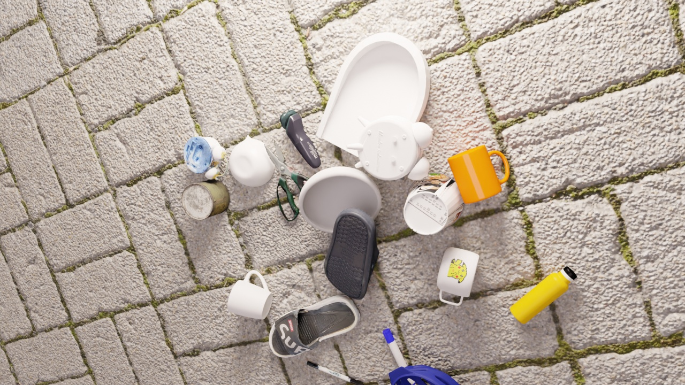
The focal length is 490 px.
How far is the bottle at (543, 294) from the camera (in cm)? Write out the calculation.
Edge pixels: (514, 317), (573, 271)
Actual size ≈ 15.1 cm
Size in the image = sqrt((573 - 514)^2 + (317 - 271)^2) = 75 px
Distance = focal length * actual size / size in the image = 490 * 15.1 / 75 = 98.7 cm
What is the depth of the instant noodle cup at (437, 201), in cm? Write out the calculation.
Edge pixels: (434, 174), (434, 234)
Actual size ≈ 12.1 cm
Size in the image = 234 - 174 = 60 px
Distance = focal length * actual size / size in the image = 490 * 12.1 / 60 = 98.8 cm
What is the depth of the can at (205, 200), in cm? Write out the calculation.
Edge pixels: (181, 200), (229, 200)
Actual size ≈ 11.8 cm
Size in the image = 229 - 181 = 48 px
Distance = focal length * actual size / size in the image = 490 * 11.8 / 48 = 120.5 cm
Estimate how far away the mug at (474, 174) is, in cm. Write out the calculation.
Edge pixels: (455, 182), (508, 162)
Actual size ≈ 11.1 cm
Size in the image = sqrt((508 - 455)^2 + (182 - 162)^2) = 57 px
Distance = focal length * actual size / size in the image = 490 * 11.1 / 57 = 95.4 cm
